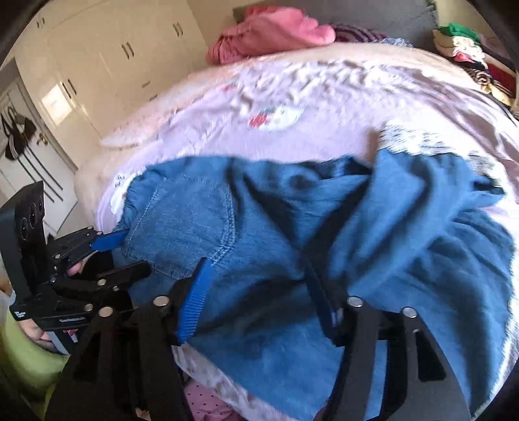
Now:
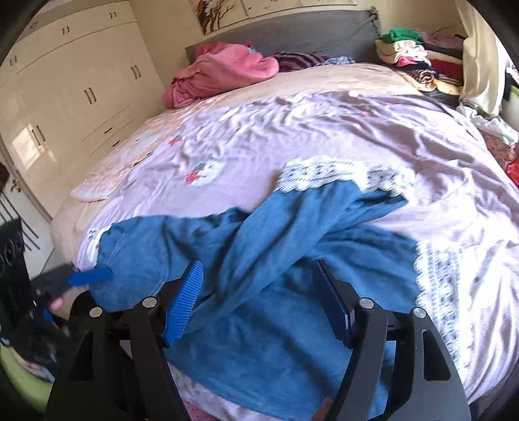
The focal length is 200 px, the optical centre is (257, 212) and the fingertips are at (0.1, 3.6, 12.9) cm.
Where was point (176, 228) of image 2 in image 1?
[256, 173]
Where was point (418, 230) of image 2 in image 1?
[513, 229]
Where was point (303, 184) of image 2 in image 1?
[413, 148]
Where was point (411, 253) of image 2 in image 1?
[509, 251]
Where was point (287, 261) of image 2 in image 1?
[427, 239]
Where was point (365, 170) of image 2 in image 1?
[464, 152]
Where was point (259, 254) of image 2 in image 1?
[395, 226]
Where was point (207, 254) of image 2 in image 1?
[314, 216]
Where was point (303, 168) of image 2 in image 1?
[409, 131]
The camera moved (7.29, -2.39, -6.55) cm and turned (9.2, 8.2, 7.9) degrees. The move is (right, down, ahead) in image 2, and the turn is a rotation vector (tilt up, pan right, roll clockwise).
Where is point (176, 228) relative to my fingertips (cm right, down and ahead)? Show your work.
Match in image 1: (256, 173)
Lens distortion: too large to triangulate
Depth ≈ 24.0 cm
Right of the camera ≈ -10.3 cm
Down from the camera ≈ 2.0 cm
Offset = (right, down, depth) − fingertips = (-10.3, 2.0, 24.0) − (0.1, 3.6, 12.9) = (-10.4, -1.6, 11.1) cm
Between the fingers? no
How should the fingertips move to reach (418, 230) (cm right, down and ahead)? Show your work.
Match in image 1: (513, 229)
Lens distortion: too large to triangulate
Depth ≈ 16.5 cm
Right of the camera ≈ 17.6 cm
Down from the camera ≈ 2.0 cm
Offset = (right, down, depth) − fingertips = (17.6, 2.0, 16.5) − (0.1, 3.6, 12.9) = (17.5, -1.6, 3.6) cm
Between the fingers? no
